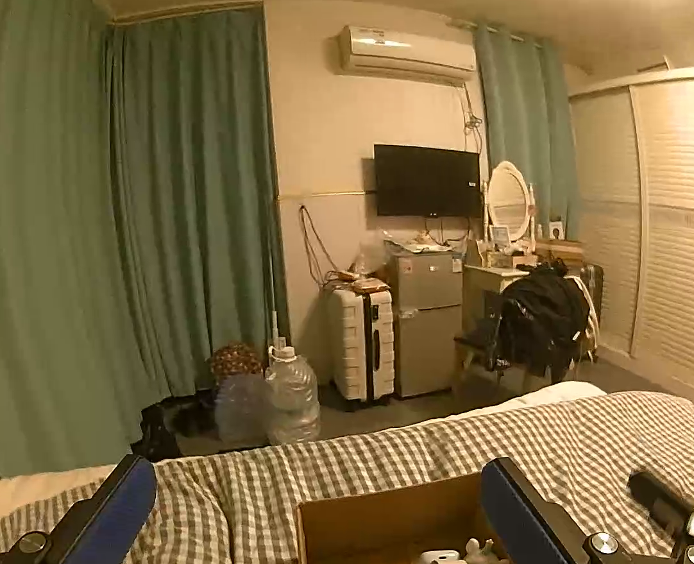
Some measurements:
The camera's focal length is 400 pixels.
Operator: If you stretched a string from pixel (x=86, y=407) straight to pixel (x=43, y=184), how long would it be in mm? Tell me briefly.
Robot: Straight-line distance, pixel (x=86, y=407) to pixel (x=43, y=184): 825 mm.
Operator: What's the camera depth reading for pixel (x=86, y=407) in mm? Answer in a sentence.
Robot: In this image, the depth of pixel (x=86, y=407) is roughly 1155 mm.
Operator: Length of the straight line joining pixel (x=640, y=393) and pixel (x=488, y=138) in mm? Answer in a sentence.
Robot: Taking depth into account, pixel (x=640, y=393) and pixel (x=488, y=138) are 2197 mm apart.
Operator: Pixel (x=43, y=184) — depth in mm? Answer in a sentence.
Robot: The distance from the camera to pixel (x=43, y=184) is 1032 mm.
